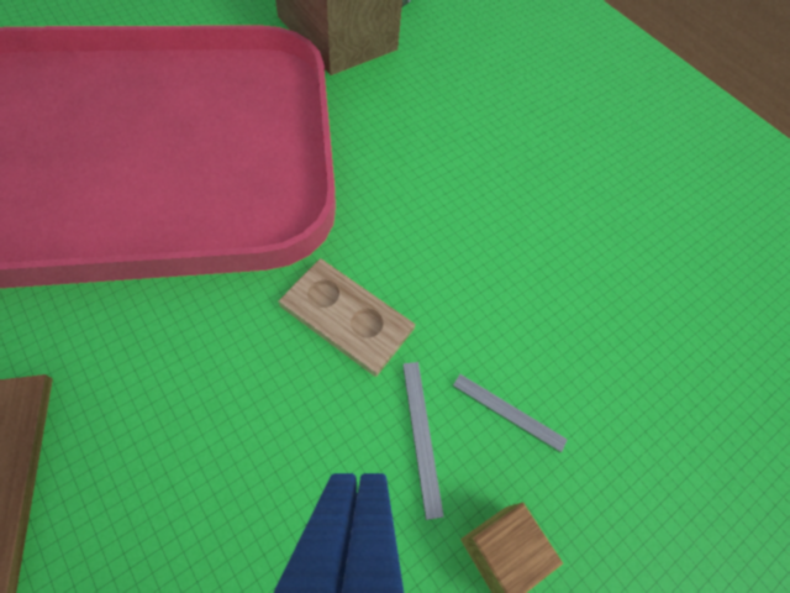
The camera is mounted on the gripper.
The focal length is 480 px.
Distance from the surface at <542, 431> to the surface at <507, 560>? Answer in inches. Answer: 3
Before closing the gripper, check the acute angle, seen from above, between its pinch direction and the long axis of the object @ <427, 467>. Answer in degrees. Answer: 83
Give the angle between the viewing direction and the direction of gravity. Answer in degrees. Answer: 28
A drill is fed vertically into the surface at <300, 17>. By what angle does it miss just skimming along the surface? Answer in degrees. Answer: 0
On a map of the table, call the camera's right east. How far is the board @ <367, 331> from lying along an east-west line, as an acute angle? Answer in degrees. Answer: 36
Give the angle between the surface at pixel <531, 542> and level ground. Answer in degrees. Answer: 0
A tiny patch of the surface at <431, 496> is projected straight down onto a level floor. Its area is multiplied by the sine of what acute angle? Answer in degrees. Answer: 89
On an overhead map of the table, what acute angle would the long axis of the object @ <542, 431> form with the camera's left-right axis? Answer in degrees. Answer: 32
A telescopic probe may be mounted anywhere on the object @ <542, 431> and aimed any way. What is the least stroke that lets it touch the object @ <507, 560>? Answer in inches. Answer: 2
